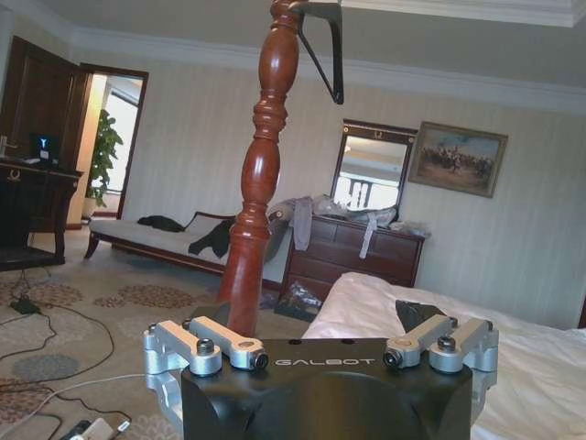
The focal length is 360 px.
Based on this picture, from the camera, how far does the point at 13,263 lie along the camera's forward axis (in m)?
2.65

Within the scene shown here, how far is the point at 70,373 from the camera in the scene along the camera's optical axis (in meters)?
1.54

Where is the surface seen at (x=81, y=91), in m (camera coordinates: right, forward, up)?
(-2.559, 4.297, 1.605)

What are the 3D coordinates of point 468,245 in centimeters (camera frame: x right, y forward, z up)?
(169.0, 350.3, -19.9)

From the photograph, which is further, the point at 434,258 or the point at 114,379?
the point at 434,258

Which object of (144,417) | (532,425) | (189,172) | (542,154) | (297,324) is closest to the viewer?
(532,425)

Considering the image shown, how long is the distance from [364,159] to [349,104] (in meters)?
0.59

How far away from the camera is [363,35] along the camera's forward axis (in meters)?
3.13

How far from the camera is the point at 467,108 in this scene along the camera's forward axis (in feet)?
11.49

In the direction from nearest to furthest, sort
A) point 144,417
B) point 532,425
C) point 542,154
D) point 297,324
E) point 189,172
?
1. point 532,425
2. point 144,417
3. point 297,324
4. point 542,154
5. point 189,172

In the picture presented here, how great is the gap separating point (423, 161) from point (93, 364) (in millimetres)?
3192

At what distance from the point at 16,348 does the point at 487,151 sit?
3.85 metres

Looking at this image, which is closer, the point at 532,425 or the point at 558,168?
the point at 532,425

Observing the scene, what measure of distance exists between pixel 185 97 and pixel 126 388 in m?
3.37

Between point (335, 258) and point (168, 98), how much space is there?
2.67 m

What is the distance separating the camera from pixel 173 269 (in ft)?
12.26

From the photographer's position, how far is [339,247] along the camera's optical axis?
10.712 feet

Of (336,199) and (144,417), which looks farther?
(336,199)

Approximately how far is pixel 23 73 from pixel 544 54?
16.078 feet

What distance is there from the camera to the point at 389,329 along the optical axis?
38.37 inches

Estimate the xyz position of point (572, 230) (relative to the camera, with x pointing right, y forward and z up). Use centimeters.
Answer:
(258.2, 332.6, -5.3)

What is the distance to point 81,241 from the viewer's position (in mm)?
4154

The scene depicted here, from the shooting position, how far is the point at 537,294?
3.38m
